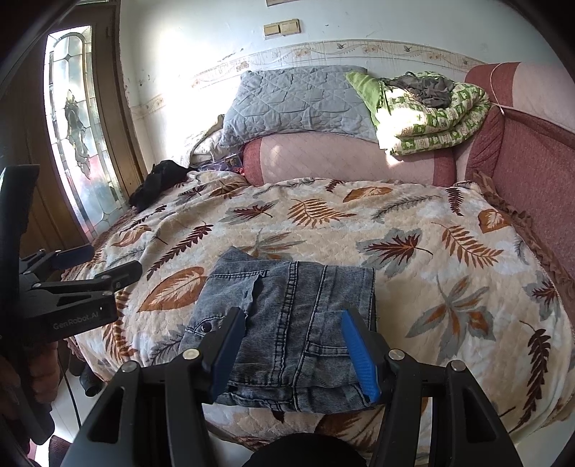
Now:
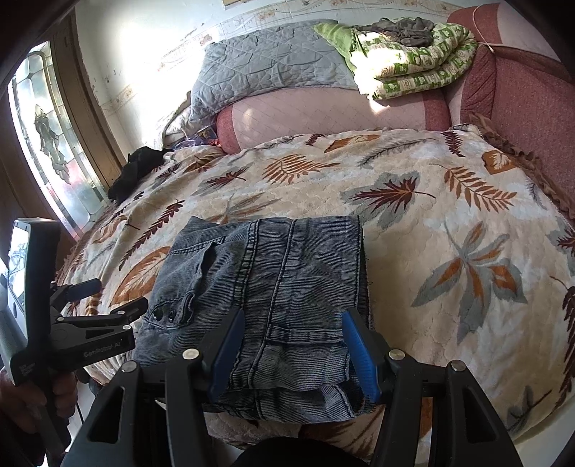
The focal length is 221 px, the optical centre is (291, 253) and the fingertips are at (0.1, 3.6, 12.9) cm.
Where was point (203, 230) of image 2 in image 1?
[245, 262]
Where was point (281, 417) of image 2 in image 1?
[312, 408]
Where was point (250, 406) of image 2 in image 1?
[289, 400]
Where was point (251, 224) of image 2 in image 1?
[290, 264]
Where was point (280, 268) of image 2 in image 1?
[315, 302]
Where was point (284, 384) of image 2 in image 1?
[319, 383]
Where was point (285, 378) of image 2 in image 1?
[320, 378]
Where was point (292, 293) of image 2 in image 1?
[325, 321]
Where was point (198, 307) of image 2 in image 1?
[250, 325]
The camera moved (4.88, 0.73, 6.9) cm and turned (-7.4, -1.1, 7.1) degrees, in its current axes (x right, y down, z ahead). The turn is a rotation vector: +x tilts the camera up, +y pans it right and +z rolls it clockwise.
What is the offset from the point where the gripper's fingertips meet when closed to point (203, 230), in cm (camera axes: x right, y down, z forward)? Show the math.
In image 1: (245, 262)
Lens distortion: too large to triangulate
Depth by eye ≈ 26.4 cm
Right of the camera ≈ -11.2 cm
Down from the camera ≈ -2.9 cm
From the fingertips = (right, down, depth) − fingertips = (-11.2, -2.9, 26.4) − (0.1, 3.6, 12.9) = (-11.3, -6.5, 13.5) cm
Between the fingers? no
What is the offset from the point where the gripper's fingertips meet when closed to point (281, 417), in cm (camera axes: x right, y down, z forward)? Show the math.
In image 1: (312, 408)
Lens distortion: significant, but it mostly cancels in the depth
Without the rotation = (312, 408) rotated by (7.4, 1.1, -7.1) degrees = (330, 366)
Parallax in y = 366 − 417 = -51 px
Pixels from centre = 366 − 253 = 113 px
Depth = (focal length × move down − pixels from centre × move ahead) ÷ parallax = (221 × 0.73 − 113 × 6.9) ÷ (-51) = (161.33 − 779.7) ÷ (-51) = -618.37 ÷ (-51) = 12.1 cm
Right of the camera ≈ -0.7 cm
Down from the camera ≈ 11.3 cm
From the fingertips = (right, down, depth) − fingertips = (-0.7, 11.3, 12.1) − (0.1, 3.6, 12.9) = (-0.8, 7.7, -0.8) cm
Between the fingers? no
